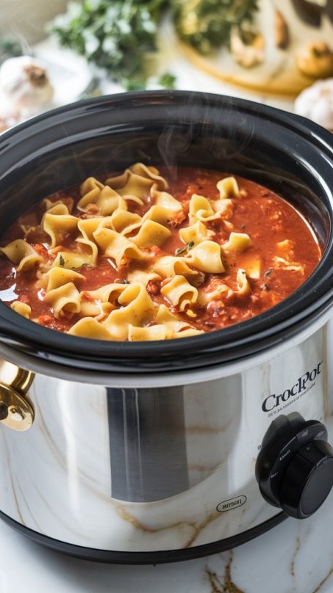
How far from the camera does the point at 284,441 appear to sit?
1465 mm

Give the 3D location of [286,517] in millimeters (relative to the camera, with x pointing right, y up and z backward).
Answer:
(235, -434, -1663)

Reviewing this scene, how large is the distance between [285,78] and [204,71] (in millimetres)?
367

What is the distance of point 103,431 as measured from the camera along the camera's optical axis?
1371mm

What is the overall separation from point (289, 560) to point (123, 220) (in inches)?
31.3

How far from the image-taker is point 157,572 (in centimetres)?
162

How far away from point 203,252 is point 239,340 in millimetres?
506

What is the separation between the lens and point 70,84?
290cm

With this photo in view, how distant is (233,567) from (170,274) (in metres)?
0.59

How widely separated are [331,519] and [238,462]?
1.20ft

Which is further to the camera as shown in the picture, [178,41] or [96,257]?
[178,41]

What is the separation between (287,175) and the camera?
6.04 ft

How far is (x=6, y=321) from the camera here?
1.31 m

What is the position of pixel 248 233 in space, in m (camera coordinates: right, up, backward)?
(0.18, 0.14, -1.86)

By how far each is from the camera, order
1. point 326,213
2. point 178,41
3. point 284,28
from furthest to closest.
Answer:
point 178,41, point 284,28, point 326,213

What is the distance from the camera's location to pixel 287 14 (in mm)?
2607

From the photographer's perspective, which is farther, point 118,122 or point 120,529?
point 118,122

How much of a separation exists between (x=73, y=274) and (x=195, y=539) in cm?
58

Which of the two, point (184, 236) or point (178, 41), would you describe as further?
point (178, 41)

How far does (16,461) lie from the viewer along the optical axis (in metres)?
1.50

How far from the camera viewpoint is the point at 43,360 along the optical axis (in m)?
1.29

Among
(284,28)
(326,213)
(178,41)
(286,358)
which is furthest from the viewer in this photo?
(178,41)

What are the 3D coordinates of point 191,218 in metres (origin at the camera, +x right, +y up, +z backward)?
(0.06, 0.18, -1.89)
